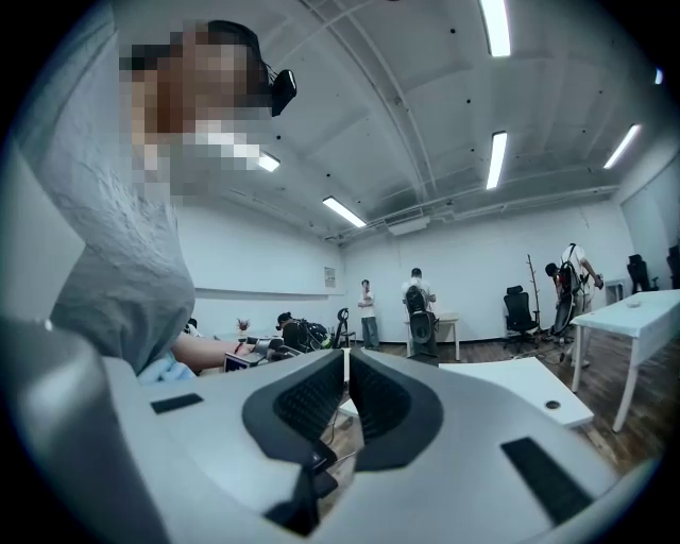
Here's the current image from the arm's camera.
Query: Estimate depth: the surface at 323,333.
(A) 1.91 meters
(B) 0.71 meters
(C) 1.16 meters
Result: (A) 1.91 meters
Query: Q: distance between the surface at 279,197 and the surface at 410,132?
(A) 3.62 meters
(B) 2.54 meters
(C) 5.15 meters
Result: (B) 2.54 meters
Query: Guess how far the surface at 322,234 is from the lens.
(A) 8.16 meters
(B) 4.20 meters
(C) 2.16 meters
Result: (B) 4.20 meters
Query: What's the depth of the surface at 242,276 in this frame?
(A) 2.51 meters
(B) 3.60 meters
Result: (A) 2.51 meters
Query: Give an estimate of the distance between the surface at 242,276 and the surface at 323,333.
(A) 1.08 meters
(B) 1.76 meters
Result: (B) 1.76 meters
